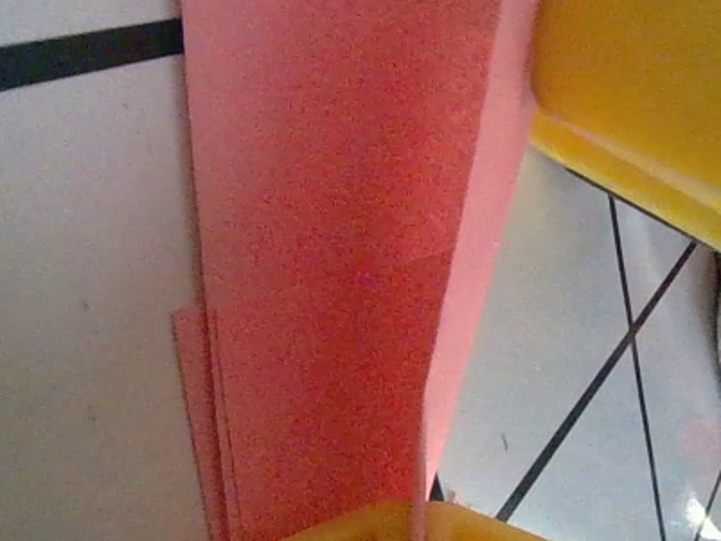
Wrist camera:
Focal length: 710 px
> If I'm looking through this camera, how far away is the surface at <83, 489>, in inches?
approx. 3.0 in
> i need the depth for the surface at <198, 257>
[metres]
approx. 0.087 m
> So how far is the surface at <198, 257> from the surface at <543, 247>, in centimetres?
approx. 9.3 cm
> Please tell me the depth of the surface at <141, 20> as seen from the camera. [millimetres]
approx. 81 mm
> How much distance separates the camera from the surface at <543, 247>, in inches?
approx. 6.2 in
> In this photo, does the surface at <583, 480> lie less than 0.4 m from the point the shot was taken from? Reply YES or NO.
YES
